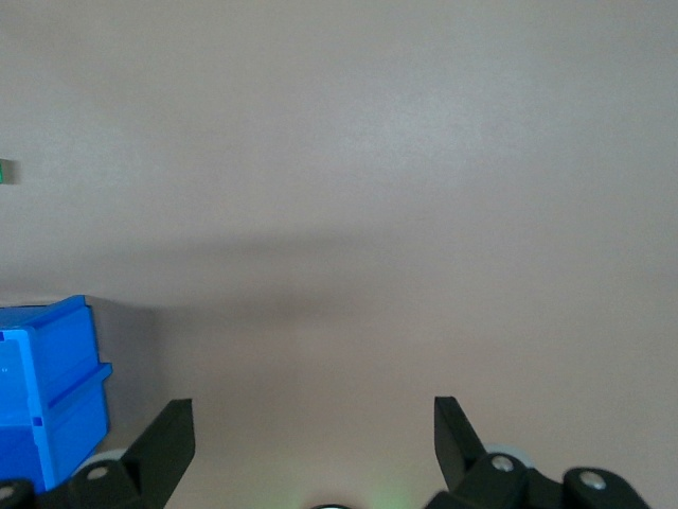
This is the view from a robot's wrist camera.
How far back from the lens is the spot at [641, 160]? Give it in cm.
about 57.0 cm
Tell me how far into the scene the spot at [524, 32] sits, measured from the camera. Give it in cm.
about 54.5 cm
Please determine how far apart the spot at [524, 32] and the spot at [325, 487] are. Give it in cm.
about 75.9 cm
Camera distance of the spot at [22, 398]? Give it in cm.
about 67.1 cm
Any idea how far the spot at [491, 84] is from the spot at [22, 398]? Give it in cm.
about 87.7 cm
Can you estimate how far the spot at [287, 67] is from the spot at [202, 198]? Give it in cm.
about 22.4 cm
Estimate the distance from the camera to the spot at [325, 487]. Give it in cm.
about 69.2 cm
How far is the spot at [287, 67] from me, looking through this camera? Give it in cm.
about 56.6 cm
